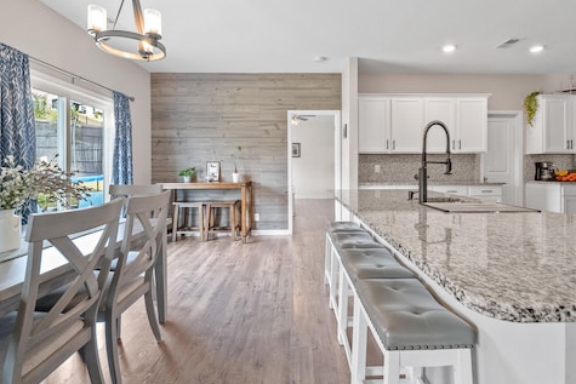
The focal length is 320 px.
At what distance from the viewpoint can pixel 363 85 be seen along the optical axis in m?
4.97

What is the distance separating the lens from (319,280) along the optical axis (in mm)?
3248

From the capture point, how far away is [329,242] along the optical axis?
2.96 meters

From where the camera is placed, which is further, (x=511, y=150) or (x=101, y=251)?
(x=511, y=150)

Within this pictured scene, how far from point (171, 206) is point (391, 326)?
4.73 m

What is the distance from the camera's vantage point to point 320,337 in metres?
2.21

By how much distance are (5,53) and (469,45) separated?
14.9ft

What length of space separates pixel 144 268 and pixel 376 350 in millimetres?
1503

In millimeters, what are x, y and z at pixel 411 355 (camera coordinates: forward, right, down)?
(1021, 386, 505)

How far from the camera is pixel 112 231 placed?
1478 millimetres

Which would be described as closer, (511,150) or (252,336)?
(252,336)

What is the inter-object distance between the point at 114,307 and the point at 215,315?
37.8 inches

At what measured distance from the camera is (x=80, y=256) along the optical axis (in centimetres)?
129

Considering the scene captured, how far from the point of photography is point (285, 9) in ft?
9.62

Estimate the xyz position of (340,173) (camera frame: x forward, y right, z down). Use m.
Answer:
(5.10, 0.84, -0.30)

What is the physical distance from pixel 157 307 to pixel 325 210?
5.96 m

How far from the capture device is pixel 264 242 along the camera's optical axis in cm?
488

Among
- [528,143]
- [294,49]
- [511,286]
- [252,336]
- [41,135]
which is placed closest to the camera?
[511,286]

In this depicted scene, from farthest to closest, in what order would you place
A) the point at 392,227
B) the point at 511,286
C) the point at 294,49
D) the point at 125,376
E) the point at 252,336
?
the point at 294,49 → the point at 252,336 → the point at 125,376 → the point at 392,227 → the point at 511,286

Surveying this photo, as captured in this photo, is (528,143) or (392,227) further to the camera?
(528,143)

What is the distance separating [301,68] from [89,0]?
9.14 ft

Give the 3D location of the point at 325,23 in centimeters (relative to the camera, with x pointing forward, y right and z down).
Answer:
(321, 39, -173)

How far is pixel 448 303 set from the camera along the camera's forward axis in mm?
1243
